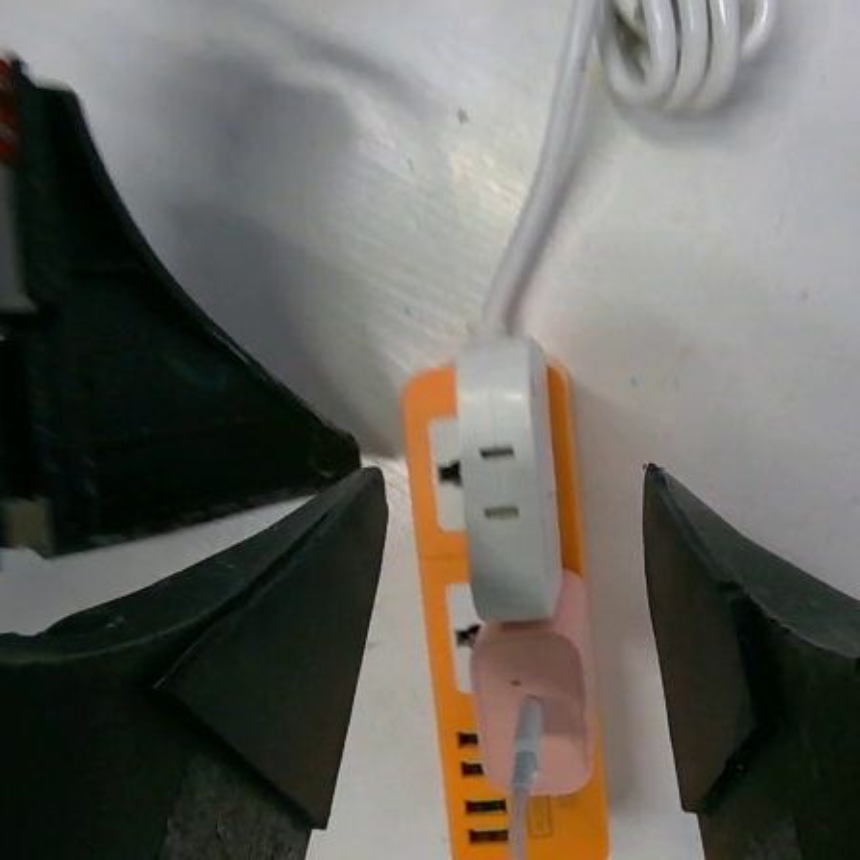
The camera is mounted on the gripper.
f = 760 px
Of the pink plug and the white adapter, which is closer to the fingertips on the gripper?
The white adapter.
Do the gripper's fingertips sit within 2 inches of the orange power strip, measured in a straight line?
No.
